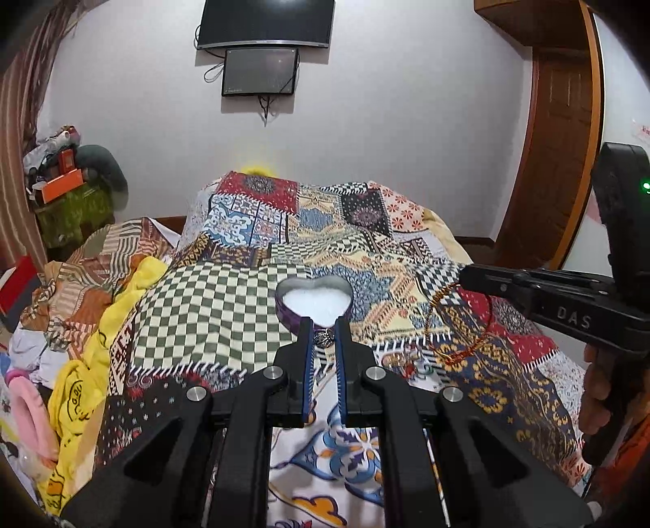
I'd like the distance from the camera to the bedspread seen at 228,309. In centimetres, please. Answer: Around 30.5 centimetres.
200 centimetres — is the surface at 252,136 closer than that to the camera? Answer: Yes.
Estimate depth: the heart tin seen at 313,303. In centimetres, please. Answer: Around 31.4 centimetres.
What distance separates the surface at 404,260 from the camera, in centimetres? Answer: Around 51.2 centimetres.
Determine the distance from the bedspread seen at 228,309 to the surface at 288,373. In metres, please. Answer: Around 0.252 metres.
